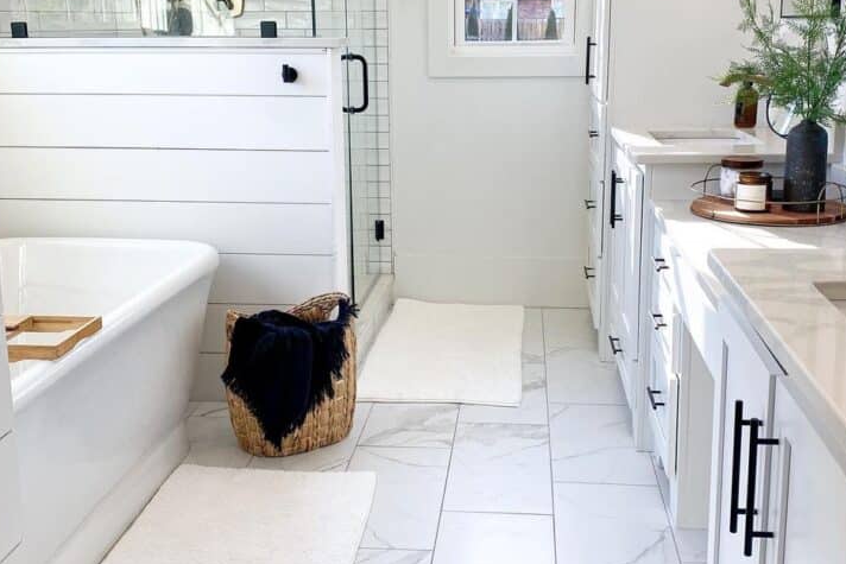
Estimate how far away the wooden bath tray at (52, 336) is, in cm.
231.0
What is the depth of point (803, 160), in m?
2.301
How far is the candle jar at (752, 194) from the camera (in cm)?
224.4
